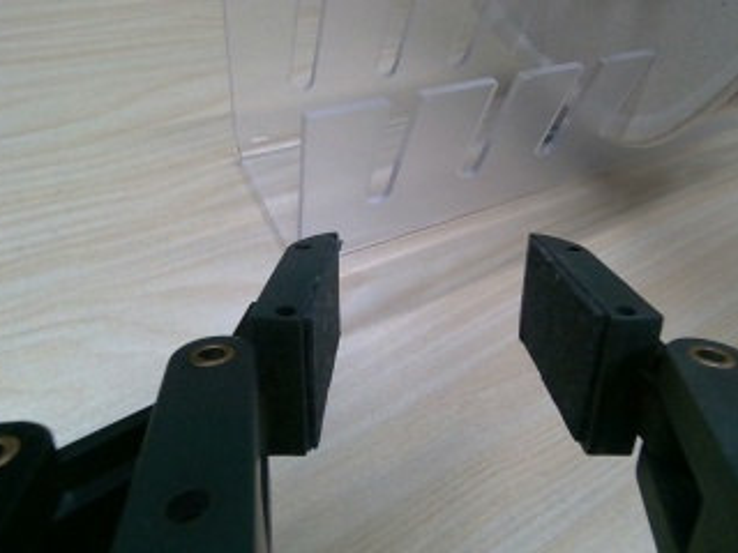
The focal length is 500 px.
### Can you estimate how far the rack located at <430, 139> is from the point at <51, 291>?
0.131 m

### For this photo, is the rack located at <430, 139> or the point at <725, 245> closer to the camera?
the rack located at <430, 139>

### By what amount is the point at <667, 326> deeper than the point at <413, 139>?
0.036 m

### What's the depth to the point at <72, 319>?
0.161 m

